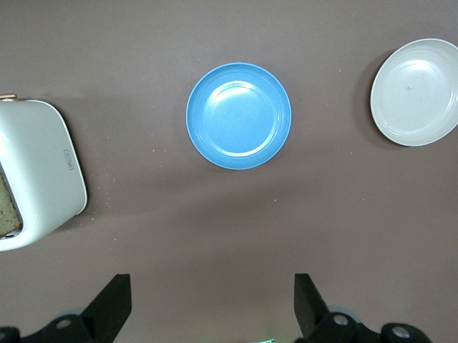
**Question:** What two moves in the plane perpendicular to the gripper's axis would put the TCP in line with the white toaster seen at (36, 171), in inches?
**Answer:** Left: 11.3 in and up: 1.7 in.

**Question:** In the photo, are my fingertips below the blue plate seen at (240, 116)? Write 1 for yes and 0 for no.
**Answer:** 1.

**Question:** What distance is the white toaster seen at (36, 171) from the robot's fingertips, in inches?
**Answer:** 15.4 in.

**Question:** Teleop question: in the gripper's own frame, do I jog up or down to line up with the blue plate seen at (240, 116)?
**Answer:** Up.

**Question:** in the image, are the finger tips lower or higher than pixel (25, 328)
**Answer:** Higher.

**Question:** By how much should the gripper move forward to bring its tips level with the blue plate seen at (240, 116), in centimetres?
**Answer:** 38.6 cm.

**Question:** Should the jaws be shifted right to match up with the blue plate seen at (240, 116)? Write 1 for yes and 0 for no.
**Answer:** 1

